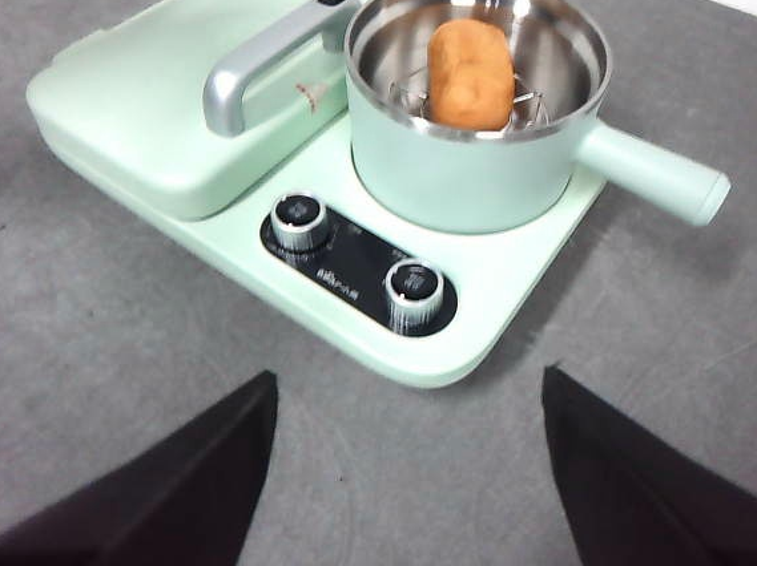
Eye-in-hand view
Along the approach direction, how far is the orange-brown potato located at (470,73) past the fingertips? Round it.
Around 25 centimeters to go.

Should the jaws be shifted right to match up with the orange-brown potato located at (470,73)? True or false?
True.

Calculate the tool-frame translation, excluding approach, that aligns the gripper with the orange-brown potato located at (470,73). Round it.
The gripper should go 4 centimeters to the right and 4 centimeters up.

